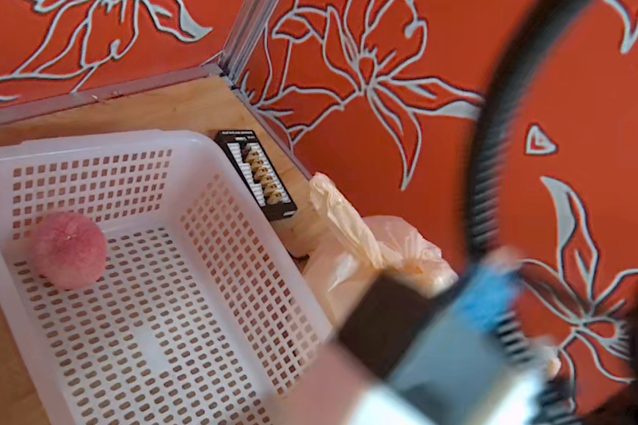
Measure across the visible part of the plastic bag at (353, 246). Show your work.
Real size ≈ 11.6 cm
Endpoints: (304, 276), (401, 219)
Size in the image = √((401 - 304)² + (276 - 219)²) = 113 px
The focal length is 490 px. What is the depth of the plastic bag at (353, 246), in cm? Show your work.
Distance = focal length · real size / size in the image = 490 · 11.6 / 113 = 50.3 cm
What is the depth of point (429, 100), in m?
0.711
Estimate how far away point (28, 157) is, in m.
0.419
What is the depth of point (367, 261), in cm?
47.9
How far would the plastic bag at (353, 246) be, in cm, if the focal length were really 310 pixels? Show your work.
Distance = focal length · real size / size in the image = 310 · 11.6 / 113 = 31.8 cm
